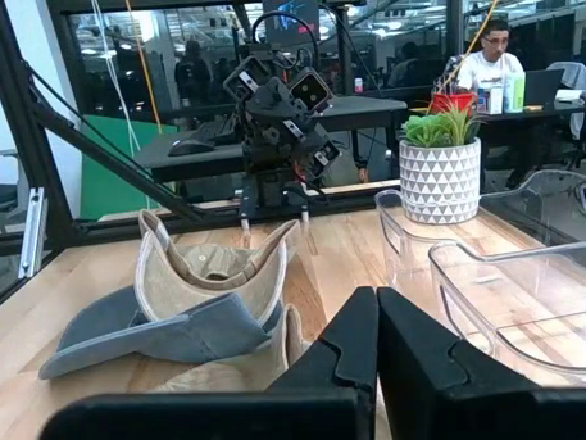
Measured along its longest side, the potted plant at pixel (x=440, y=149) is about 18 centimetres.
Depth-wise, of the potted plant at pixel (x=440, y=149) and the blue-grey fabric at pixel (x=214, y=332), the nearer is the blue-grey fabric.
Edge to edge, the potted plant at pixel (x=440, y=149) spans 12 centimetres.
